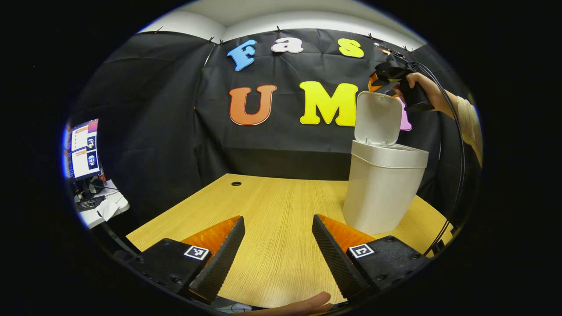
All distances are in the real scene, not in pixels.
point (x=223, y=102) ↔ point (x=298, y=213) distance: 79 cm
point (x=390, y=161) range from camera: 24 cm
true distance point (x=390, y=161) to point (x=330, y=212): 30 cm
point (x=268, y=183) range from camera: 69 cm
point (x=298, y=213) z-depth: 45 cm
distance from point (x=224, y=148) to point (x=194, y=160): 23 cm
